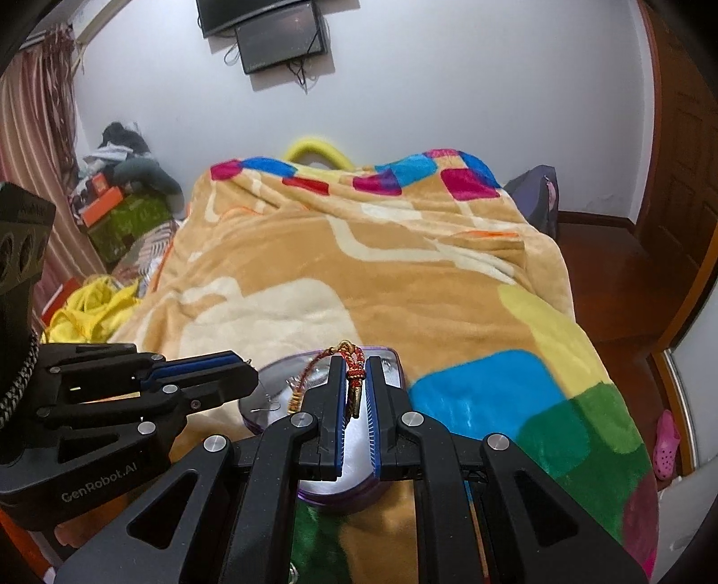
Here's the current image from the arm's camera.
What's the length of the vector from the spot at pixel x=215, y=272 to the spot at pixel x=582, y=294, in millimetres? ~1308 mm.
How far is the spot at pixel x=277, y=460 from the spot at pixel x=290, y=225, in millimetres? ~294 mm.
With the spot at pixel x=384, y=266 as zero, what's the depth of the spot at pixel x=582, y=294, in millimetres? ~622 mm.
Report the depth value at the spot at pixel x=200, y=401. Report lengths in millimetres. ~102 mm.
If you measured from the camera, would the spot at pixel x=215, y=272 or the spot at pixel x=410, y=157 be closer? The spot at pixel x=215, y=272.
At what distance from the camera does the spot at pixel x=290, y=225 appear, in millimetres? ~320 mm.
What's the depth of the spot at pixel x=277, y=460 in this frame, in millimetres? ~60 mm.
